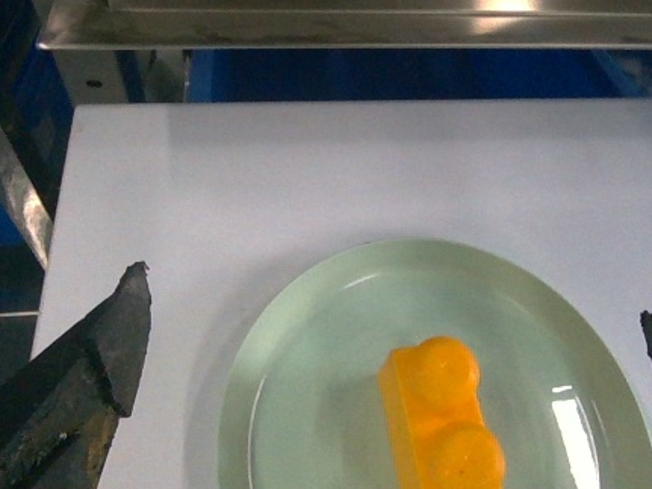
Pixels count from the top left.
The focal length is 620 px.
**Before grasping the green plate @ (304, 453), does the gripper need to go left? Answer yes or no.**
Yes

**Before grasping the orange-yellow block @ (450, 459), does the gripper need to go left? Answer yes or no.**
No

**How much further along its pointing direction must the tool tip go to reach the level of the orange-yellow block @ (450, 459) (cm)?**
That'd be 5.5 cm.

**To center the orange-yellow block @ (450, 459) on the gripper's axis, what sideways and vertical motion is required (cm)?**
It's 2.9 cm to the right and 11.8 cm down.

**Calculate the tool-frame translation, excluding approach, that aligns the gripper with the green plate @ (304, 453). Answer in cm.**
To line the gripper up with the green plate @ (304, 453) in its own frame, it should move 2.3 cm to the left and 15.6 cm down.

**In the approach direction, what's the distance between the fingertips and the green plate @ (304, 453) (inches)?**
3.3 in from the fingertips.

